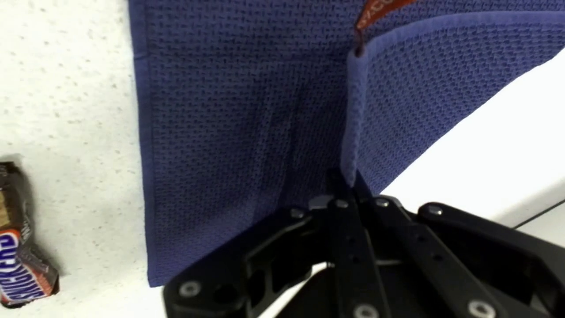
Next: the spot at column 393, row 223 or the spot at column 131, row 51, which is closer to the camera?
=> The spot at column 393, row 223
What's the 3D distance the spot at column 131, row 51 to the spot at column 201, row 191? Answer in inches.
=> About 4.2 inches
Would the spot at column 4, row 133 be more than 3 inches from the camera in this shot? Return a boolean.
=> True
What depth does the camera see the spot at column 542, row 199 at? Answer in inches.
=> About 16.9 inches
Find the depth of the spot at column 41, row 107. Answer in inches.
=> About 6.6 inches
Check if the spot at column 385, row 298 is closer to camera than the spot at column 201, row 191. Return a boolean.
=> True
